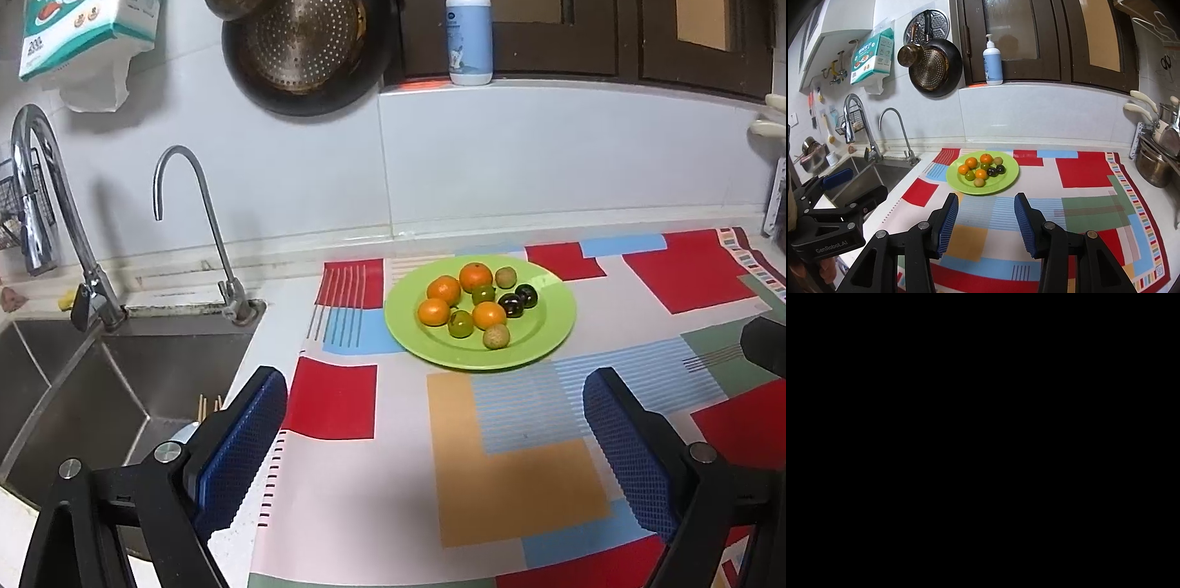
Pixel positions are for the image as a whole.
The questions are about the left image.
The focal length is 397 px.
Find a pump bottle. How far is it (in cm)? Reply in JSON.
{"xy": [469, 26], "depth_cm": 43.2}
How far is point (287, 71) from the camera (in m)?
0.403
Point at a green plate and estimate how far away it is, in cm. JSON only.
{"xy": [544, 341], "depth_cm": 38.4}
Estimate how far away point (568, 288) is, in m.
0.454
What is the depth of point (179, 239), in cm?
53.4
